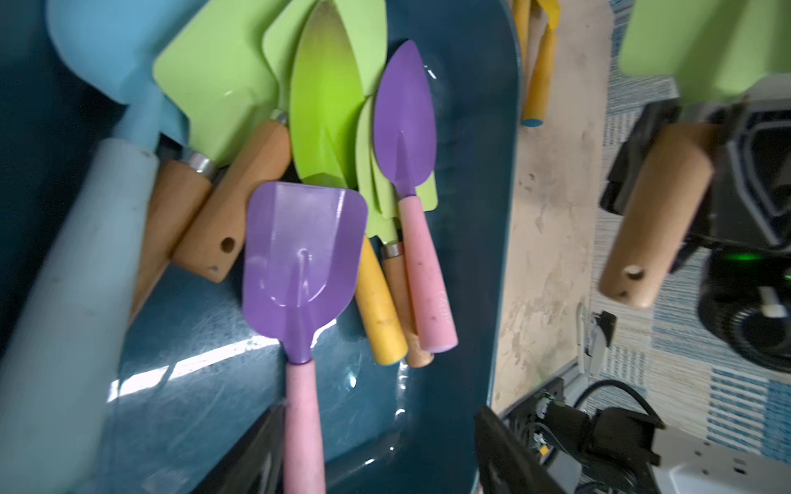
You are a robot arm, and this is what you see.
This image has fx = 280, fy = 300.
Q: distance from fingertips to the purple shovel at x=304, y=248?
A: Close to 8.7 centimeters.
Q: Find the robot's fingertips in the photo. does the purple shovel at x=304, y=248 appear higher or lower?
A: In the photo, the purple shovel at x=304, y=248 appears higher than the robot's fingertips.
